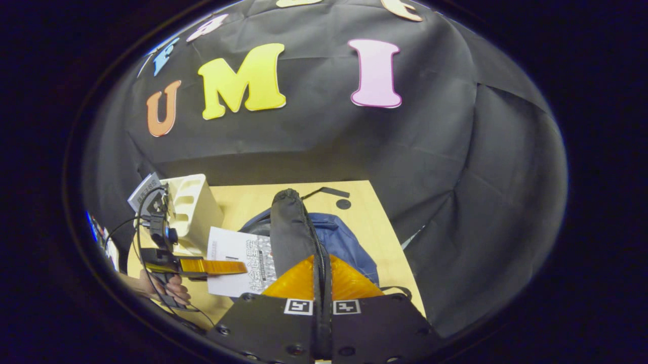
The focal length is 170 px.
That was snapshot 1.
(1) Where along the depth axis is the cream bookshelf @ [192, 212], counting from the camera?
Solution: I'd estimate 0.359 m.
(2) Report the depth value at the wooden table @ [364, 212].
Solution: The depth is 0.582 m.
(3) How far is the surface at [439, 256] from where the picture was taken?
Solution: I'd say 0.645 m.
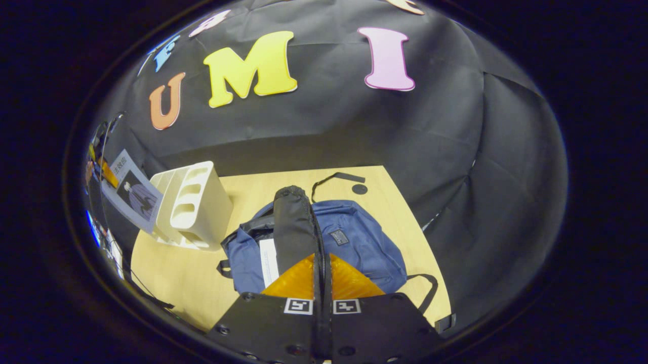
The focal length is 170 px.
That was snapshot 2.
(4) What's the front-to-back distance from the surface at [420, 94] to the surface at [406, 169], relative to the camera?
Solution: About 0.241 m further away.
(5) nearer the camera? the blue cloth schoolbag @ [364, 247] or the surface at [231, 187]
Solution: The blue cloth schoolbag @ [364, 247], I think.
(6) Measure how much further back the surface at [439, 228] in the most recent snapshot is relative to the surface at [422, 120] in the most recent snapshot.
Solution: The gap is 0.266 m.
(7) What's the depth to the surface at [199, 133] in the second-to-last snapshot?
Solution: The surface at [199, 133] in the second-to-last snapshot sits about 0.513 m away.
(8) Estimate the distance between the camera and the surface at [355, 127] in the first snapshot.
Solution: The camera is 0.509 m from the surface at [355, 127] in the first snapshot.
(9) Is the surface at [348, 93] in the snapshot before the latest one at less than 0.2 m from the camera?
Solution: no
